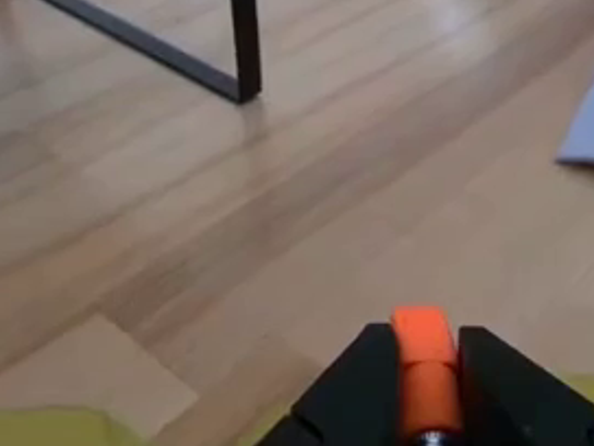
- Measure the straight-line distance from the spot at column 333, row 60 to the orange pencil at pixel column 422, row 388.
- 0.226 m
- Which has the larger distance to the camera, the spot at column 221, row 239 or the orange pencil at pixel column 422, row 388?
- the spot at column 221, row 239
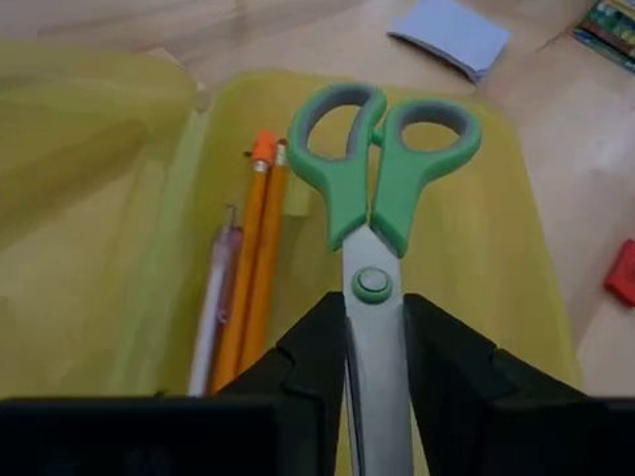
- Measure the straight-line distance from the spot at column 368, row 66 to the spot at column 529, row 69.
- 0.141 m
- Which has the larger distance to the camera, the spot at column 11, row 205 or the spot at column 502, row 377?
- the spot at column 11, row 205
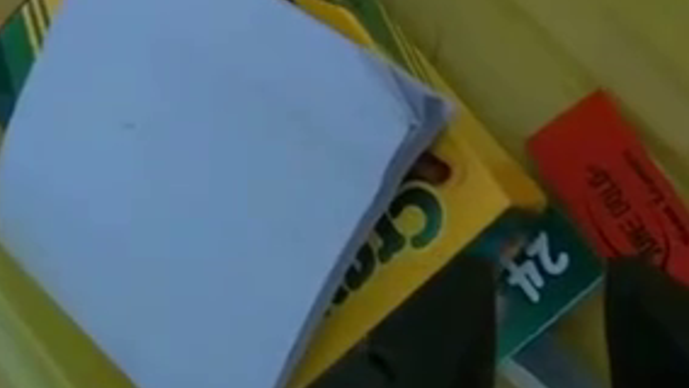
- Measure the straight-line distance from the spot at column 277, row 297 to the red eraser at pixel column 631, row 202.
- 0.071 m
